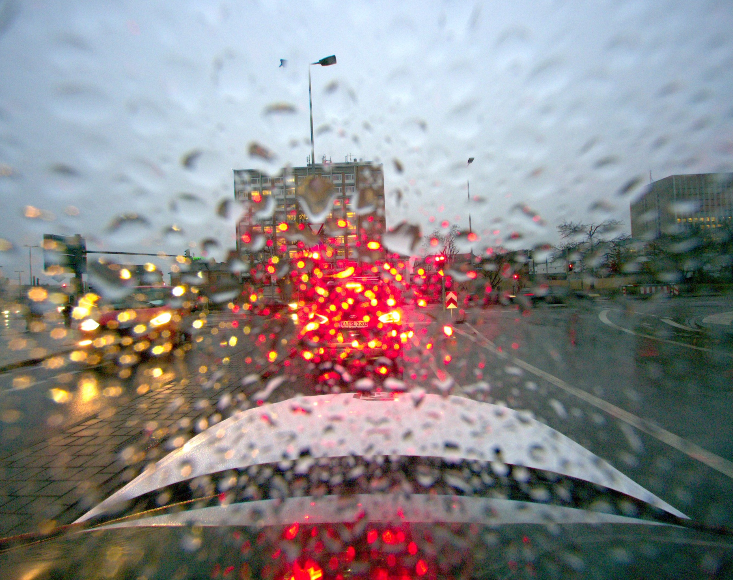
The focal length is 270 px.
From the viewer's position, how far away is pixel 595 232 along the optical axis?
45.6 meters

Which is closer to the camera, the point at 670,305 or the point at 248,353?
the point at 248,353

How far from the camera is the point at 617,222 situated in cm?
4264

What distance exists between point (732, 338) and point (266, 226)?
619 inches

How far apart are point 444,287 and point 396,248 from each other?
4377mm

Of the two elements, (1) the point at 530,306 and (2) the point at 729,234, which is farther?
(2) the point at 729,234

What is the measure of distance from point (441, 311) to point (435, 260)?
89.8 inches

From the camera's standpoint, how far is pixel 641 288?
2218 centimetres

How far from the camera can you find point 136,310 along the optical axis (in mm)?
7448

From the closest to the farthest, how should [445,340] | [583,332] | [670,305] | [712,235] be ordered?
[583,332], [445,340], [670,305], [712,235]

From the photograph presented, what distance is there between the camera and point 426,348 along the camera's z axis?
489 inches

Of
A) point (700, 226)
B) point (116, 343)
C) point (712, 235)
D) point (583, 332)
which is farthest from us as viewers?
point (712, 235)

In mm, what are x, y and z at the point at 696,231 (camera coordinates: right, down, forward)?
(53243, -9139, 44927)

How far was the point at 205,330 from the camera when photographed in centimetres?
843

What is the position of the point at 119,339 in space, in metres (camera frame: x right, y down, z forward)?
(-6.51, 1.32, 7.08)

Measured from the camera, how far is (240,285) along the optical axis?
66.1m

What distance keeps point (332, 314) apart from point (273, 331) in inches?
264

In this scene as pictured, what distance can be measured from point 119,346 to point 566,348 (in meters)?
11.2

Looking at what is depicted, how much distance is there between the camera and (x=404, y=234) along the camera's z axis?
51.8 feet

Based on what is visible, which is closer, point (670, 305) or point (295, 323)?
point (295, 323)

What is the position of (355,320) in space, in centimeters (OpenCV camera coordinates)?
(-28, 56, 485)

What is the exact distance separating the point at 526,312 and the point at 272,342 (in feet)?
42.8

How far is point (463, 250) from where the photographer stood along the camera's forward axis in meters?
15.2
